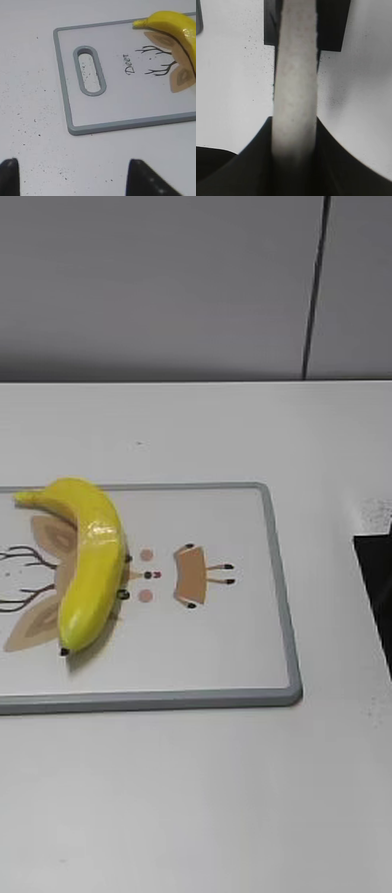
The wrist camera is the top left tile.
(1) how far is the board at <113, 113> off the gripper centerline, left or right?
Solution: Right: 5.9 centimeters.
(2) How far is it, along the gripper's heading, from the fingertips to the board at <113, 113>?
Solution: 27.5 centimeters.
